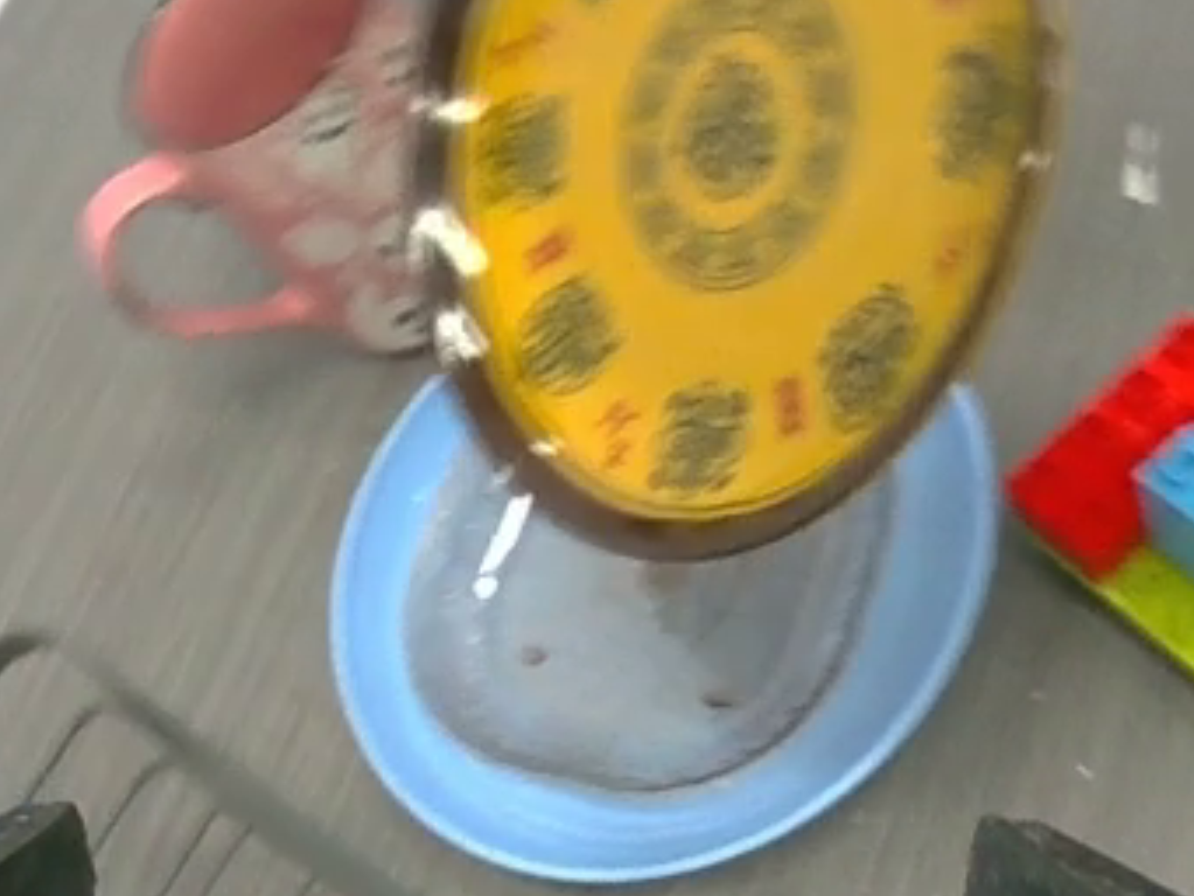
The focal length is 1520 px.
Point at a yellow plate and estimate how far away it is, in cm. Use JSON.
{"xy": [740, 40], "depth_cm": 28.0}
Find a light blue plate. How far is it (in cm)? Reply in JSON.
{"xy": [565, 831], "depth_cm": 41.5}
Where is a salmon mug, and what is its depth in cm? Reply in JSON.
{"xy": [274, 43], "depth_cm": 45.4}
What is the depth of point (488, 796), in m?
0.43
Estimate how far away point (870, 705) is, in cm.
39.3
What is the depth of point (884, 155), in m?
0.28
